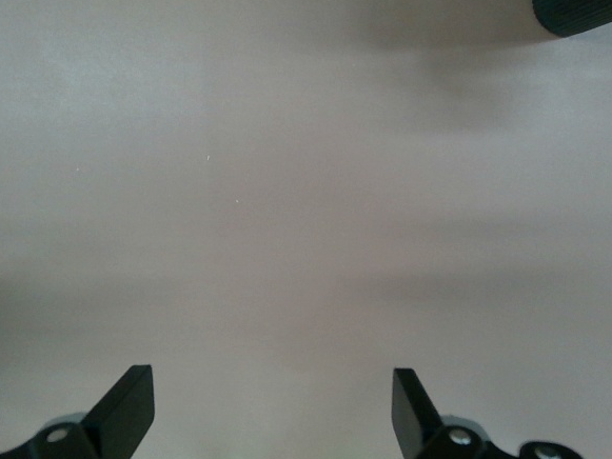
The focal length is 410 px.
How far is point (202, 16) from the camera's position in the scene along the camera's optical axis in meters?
0.493

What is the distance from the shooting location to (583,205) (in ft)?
1.811

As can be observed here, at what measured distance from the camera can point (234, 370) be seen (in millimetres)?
605

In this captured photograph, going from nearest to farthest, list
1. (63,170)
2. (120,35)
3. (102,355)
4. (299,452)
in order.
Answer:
(120,35) → (63,170) → (102,355) → (299,452)

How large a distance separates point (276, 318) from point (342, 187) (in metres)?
0.209

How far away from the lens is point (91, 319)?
58.4 cm

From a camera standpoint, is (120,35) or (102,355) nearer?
(120,35)

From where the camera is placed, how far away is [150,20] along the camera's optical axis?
0.494 metres

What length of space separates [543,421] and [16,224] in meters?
0.829

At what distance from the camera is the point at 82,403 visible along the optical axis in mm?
616

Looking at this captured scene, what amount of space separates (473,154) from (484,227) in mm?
102

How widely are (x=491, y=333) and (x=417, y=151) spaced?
290mm

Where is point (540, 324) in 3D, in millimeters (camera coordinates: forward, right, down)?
(593, 343, 139)

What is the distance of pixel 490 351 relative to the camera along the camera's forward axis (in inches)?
23.69

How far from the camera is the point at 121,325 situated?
587 millimetres

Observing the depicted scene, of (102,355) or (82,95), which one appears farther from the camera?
(102,355)

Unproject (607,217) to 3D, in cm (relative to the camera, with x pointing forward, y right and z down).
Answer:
(55.6, 41.3, -1.7)

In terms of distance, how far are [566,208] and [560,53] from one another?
0.661ft

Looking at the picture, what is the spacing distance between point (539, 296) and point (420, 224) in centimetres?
20.8

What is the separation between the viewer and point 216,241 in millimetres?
559

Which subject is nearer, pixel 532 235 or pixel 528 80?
pixel 528 80

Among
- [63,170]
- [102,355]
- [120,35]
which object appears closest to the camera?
[120,35]

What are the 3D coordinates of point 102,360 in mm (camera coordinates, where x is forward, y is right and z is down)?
(599, -302, 195)
